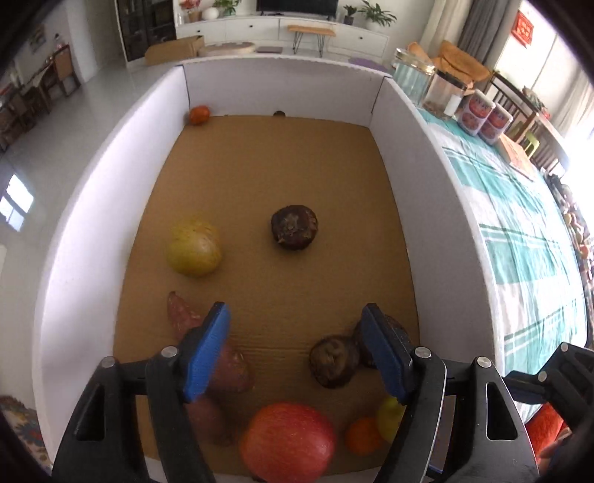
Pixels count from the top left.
Prompt: Estimate how far the red apple at (288, 442) lies from the white box at (427, 186) in the physical scene. Measure in inches.
Response: 8.9

Prompt: Estimate how far the dark brown fruit at (334, 360) lies from the yellow fruit at (193, 247) in the physical scene. Measure in inches.
Response: 5.1

Prompt: Estimate how far point (361, 201) lies from point (155, 217) in the physical scene. Measure in inches.
Response: 8.8

Prompt: Estimate how far point (251, 106) lies from point (215, 189) in the physical scene. Measure in inches.
Response: 6.2

Prompt: Estimate how far point (463, 126) lies from point (228, 416) in the physical scene. Measure in inches.
Response: 27.6

Prompt: How far back from the lens is point (251, 106) (inches)?
Response: 11.3

Prompt: In this picture, how far from the camera is the red apple at (288, 442) (inches)?
Response: 3.6

